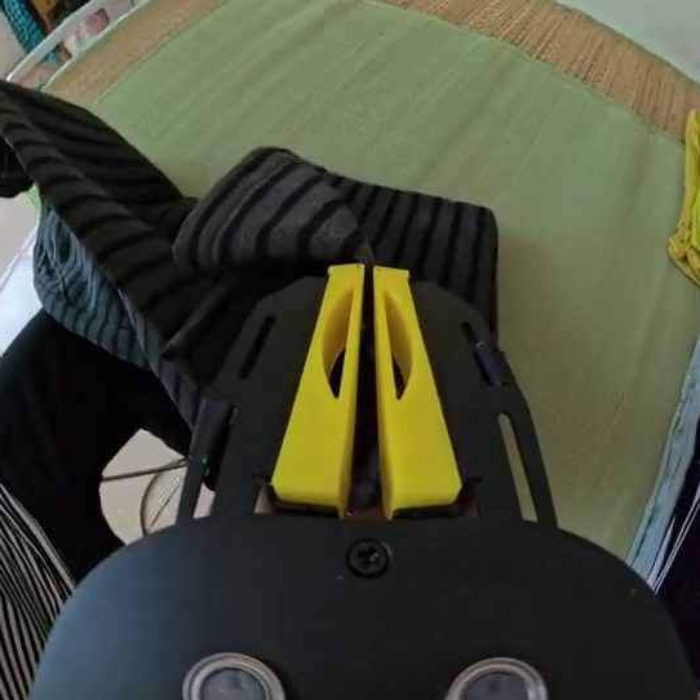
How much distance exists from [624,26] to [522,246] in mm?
599

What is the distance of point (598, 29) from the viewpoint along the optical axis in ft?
1.335

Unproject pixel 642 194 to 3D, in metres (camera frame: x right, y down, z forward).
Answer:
(0.393, -0.190, 0.355)

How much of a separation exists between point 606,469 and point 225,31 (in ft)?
2.959

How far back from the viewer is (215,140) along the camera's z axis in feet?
1.432

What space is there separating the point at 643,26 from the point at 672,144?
294 mm

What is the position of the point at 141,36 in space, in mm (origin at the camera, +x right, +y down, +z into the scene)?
(-489, -660, 529)

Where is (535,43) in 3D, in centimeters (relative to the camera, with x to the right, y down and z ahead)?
(31.6, -50.7, 41.6)

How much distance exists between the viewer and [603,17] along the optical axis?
0.392m

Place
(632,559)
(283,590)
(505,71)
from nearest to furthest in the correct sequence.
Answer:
(283,590) → (632,559) → (505,71)

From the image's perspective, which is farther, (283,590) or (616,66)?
(616,66)

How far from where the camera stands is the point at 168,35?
514 mm

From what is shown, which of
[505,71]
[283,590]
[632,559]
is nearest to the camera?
[283,590]

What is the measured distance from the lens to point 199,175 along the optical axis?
0.426 meters

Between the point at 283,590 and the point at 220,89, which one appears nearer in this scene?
the point at 283,590

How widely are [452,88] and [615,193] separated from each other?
10.67 inches

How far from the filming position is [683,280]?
1.097 ft

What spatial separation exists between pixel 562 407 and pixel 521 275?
0.147 meters

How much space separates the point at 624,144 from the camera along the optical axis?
368 mm

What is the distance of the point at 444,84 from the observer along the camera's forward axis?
1.350 feet

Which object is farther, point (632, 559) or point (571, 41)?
point (571, 41)

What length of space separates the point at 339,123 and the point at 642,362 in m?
0.481

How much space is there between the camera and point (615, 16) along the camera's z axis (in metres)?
0.373
